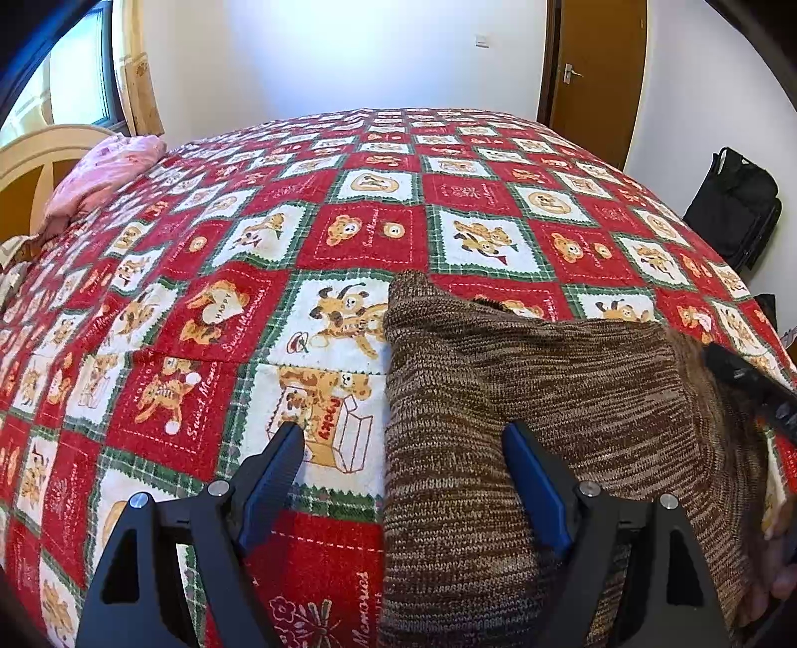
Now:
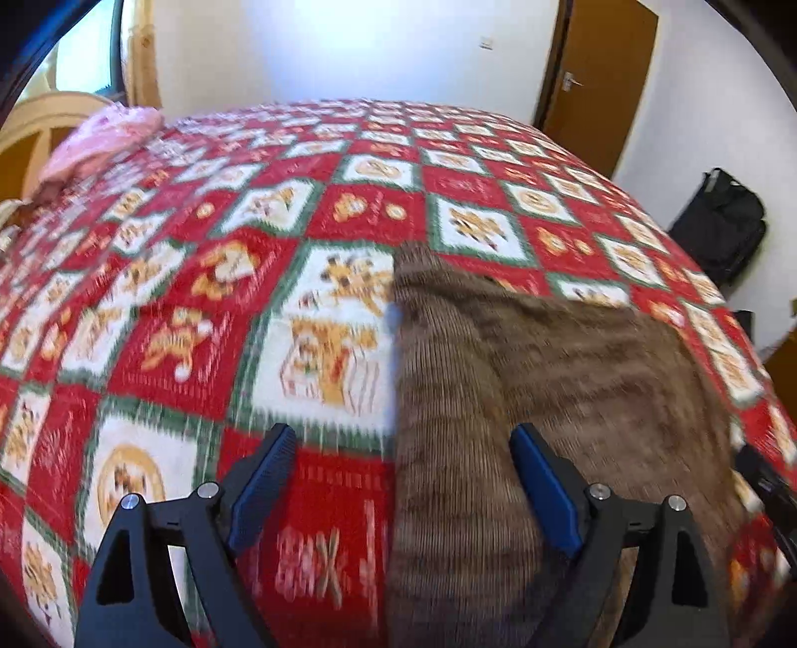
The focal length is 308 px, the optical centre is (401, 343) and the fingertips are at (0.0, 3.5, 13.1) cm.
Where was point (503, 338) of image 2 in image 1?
[509, 376]
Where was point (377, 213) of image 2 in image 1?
[373, 233]
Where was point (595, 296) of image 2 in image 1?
[618, 308]
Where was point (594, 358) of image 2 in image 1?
[618, 388]
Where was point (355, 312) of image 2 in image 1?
[347, 354]
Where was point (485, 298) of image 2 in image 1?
[488, 331]
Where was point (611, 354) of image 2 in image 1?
[639, 380]
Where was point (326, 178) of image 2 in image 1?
[320, 198]
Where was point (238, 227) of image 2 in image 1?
[226, 261]
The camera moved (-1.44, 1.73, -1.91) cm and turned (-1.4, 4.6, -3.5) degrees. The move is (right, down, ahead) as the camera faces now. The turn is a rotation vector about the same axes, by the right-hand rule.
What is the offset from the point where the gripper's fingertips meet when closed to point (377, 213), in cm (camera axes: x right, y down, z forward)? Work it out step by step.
Same point in image 1: (373, 233)
Lens distortion: small
Corrected for the turn = (373, 233) rotated by (1.4, -4.6, 3.5) degrees = (355, 221)
Parallax in x = 355 - 377 = -22 px
Pixels from centre = 355 - 401 = -46 px
Depth = (focal length · move right - pixels from centre · move ahead) / parallax = (308 · (-1.44) - (-46) · (-1.91)) / (-22) = (-443.52 - 87.86) / (-22) = -531.38 / (-22) = 24.2 cm
Right of the camera ≈ -2.1 cm
Down from the camera ≈ -11.0 cm
Offset = (right, down, depth) - fingertips = (-2.1, -11.0, 24.2) - (0.0, 3.5, 13.1) = (-2.1, -14.5, 11.1) cm
Between the fingers? no
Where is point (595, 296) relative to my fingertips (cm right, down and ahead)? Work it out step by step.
Same point in image 1: (618, 308)
Lens distortion: too large to triangulate
Depth ≈ 21.7 cm
Right of the camera ≈ 16.1 cm
Down from the camera ≈ -4.0 cm
Offset = (right, down, depth) - fingertips = (16.1, -4.0, 21.7) - (0.0, 3.5, 13.1) = (16.1, -7.5, 8.6) cm
Between the fingers? no
